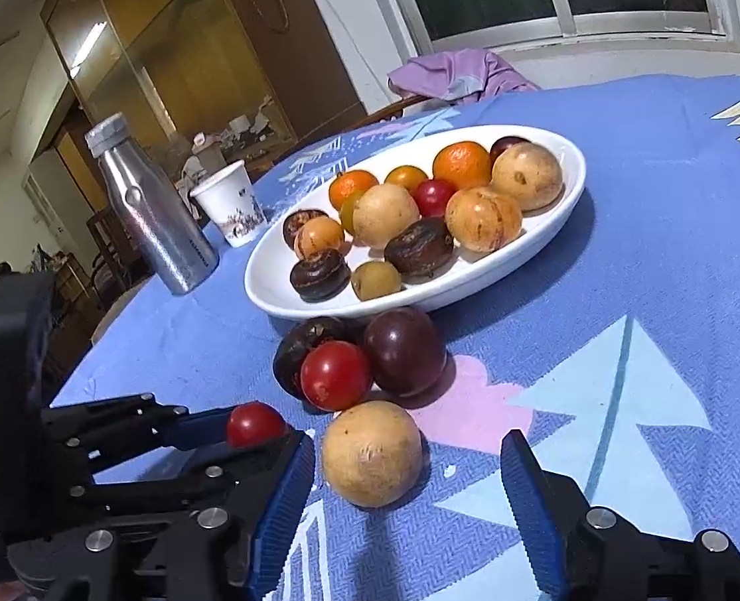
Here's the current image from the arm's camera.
- Along the viewing direction, how far away is the surface at (277,322) in m? Tell me briefly.
- I'd estimate 0.295 meters.
- Tell me the distance between the camera and the surface at (219,221). Report lengths in m. Tell me briefly.
- 0.446 meters or so.
- Depth reading at the surface at (534,263) in m? Tell me briefly.
- Around 0.226 meters.
- Depth to the surface at (612,400), please. Report lengths in m. Tell me briefly.
- Roughly 0.142 meters.
- How far does the surface at (400,73) lie from the point of view of this shot in m? Tell me briefly.
- I'd say 1.092 meters.
